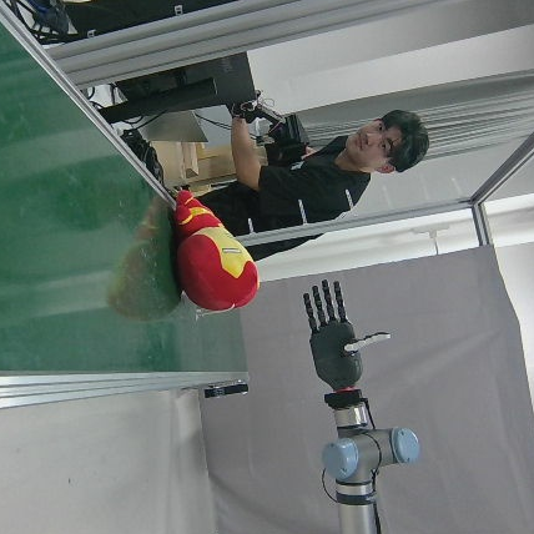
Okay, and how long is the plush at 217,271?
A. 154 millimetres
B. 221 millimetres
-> A.
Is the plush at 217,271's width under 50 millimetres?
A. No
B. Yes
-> A.
